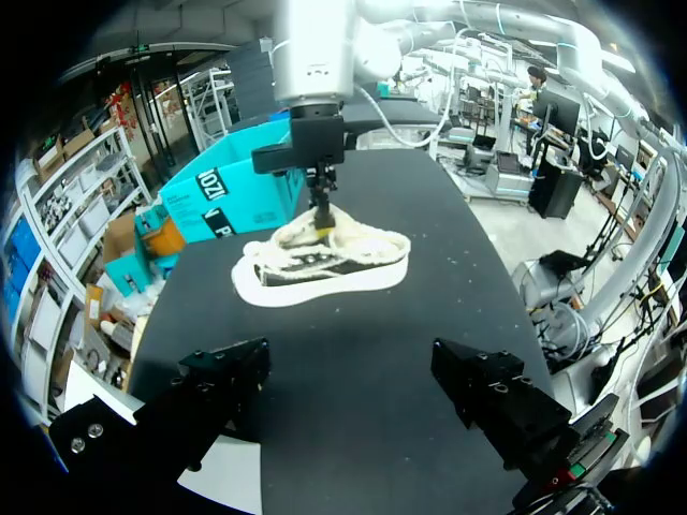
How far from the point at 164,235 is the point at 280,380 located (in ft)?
5.109

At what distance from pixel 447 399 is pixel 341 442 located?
0.128 meters

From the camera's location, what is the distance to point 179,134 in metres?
2.432

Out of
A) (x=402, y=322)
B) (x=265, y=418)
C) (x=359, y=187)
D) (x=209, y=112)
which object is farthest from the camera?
(x=209, y=112)

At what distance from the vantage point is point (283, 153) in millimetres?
234

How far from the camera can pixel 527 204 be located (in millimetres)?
1655

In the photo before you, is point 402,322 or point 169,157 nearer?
point 402,322

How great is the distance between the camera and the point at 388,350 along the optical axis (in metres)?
0.263

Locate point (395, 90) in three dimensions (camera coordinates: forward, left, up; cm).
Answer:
(238.3, -62.3, 234.8)

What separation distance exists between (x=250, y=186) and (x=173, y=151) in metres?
3.545

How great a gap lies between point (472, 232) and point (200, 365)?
452 millimetres

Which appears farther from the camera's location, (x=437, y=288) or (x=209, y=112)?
(x=209, y=112)

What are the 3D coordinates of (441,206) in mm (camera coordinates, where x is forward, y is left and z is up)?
(455, -200, 124)

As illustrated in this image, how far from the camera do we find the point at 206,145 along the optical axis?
2983 millimetres

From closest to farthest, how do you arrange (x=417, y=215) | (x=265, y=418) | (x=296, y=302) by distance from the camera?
(x=265, y=418) < (x=296, y=302) < (x=417, y=215)

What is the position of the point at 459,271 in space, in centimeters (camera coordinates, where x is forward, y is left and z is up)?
(33.2, -17.5, -1.4)

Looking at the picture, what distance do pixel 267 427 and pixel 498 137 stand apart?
8.118 feet

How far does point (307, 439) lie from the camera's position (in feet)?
0.636

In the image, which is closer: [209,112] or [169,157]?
[169,157]

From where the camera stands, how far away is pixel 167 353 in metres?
0.268

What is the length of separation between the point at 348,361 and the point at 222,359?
0.210m

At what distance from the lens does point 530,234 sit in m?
1.404

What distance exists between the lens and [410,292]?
317 millimetres
